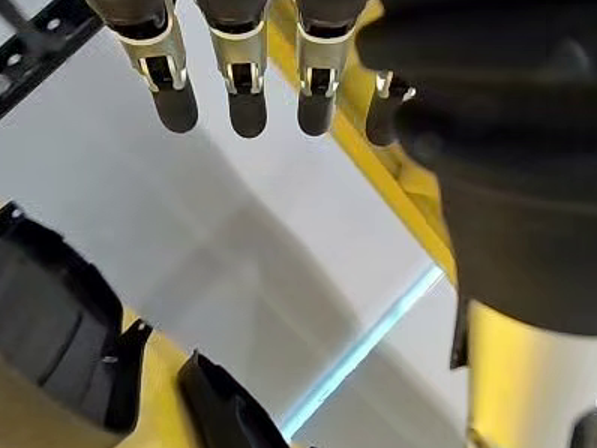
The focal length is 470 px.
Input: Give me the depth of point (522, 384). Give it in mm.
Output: 72 mm
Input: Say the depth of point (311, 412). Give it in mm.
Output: 1036 mm
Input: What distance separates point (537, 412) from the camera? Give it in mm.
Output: 73 mm
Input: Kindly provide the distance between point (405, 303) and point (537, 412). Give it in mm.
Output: 1046 mm
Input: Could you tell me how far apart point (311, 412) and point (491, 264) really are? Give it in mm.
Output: 1057 mm
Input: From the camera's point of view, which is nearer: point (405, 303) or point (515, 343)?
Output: point (515, 343)
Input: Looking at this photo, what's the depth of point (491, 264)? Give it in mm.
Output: 66 mm
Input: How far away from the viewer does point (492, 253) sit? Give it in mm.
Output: 65 mm
